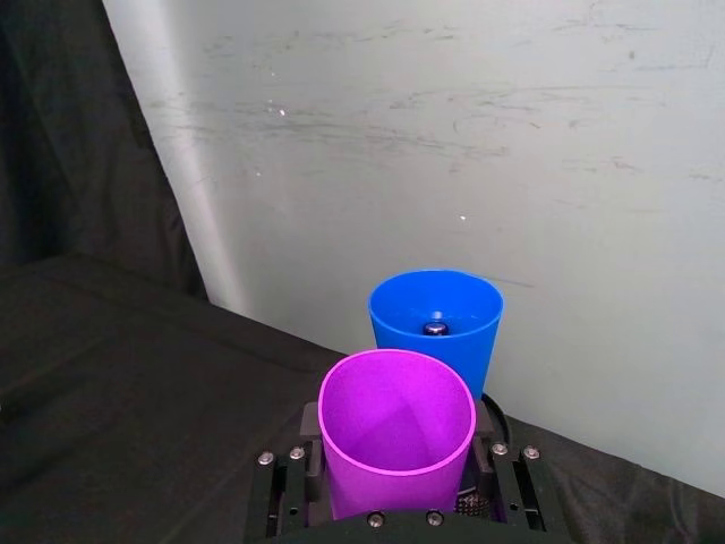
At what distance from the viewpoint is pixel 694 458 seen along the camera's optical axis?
2.075 feet

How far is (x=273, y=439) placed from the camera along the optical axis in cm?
37.4

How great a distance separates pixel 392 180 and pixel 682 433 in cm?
55.4

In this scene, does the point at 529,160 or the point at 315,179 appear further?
the point at 315,179

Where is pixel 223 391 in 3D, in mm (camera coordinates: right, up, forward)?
(-133, -115, 430)

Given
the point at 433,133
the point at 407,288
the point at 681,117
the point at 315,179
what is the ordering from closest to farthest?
the point at 407,288, the point at 681,117, the point at 433,133, the point at 315,179

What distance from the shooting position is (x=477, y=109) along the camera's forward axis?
0.576 metres

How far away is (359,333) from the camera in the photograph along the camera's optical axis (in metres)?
0.914

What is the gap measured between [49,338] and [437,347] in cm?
53.7

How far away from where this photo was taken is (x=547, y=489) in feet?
0.410

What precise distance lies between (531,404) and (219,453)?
0.564 m

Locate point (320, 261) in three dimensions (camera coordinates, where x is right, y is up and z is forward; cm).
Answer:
(-8.1, 2.3, 87.3)

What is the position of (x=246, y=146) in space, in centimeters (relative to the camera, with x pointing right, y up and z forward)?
(-21.7, 23.8, 83.9)

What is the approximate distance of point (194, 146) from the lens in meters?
0.927

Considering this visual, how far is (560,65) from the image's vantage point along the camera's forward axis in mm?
503

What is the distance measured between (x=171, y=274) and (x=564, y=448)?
0.823 metres

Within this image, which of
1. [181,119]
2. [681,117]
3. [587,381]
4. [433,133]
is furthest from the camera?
[181,119]

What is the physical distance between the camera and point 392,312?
0.239 m

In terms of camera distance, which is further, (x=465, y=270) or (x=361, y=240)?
(x=361, y=240)

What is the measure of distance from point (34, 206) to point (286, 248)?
43.5 centimetres

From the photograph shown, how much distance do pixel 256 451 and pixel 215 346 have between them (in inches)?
6.41

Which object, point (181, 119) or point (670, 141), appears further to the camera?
point (181, 119)

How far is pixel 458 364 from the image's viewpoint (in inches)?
7.64
